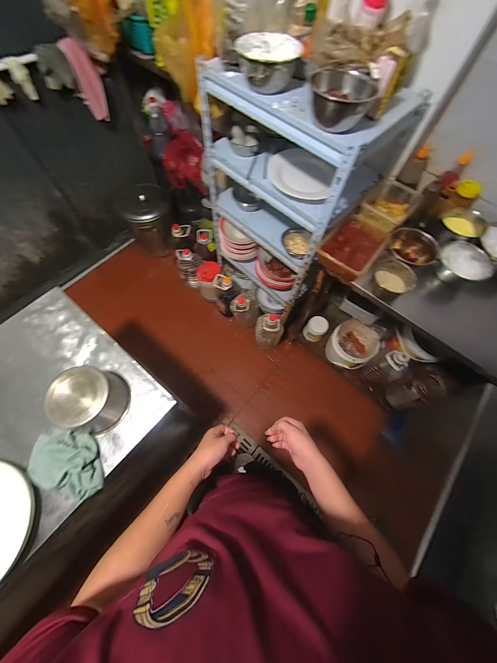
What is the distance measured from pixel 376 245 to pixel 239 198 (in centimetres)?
65.3

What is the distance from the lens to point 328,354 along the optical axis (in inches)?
54.97

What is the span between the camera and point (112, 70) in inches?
49.54

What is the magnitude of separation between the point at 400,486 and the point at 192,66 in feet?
6.77

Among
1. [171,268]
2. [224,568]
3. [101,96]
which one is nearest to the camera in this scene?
[224,568]

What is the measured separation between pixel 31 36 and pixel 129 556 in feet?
6.19

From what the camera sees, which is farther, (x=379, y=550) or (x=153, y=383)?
(x=153, y=383)

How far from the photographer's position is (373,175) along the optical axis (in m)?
0.96

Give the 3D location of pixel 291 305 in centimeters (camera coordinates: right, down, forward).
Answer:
(23.1, -14.3, 129.3)

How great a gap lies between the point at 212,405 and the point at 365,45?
1.57m

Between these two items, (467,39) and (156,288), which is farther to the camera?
(156,288)

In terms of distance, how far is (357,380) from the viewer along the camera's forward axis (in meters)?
1.43

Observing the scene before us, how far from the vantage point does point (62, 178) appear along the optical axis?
142.3 cm

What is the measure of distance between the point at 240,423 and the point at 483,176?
1571 mm

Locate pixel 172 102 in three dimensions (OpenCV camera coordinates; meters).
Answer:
(-0.469, -1.410, 1.467)

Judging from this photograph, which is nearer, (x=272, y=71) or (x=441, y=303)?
(x=272, y=71)

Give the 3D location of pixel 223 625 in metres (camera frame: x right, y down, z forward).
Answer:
(-0.020, 0.232, 0.188)

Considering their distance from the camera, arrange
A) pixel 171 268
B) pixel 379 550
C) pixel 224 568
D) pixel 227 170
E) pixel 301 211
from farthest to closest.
pixel 171 268
pixel 227 170
pixel 301 211
pixel 379 550
pixel 224 568

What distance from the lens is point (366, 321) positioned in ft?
4.23

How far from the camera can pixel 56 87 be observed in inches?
44.54

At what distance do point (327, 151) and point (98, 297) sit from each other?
186.9 cm

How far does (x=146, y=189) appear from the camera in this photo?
1.76 meters

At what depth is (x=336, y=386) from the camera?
155.7 cm
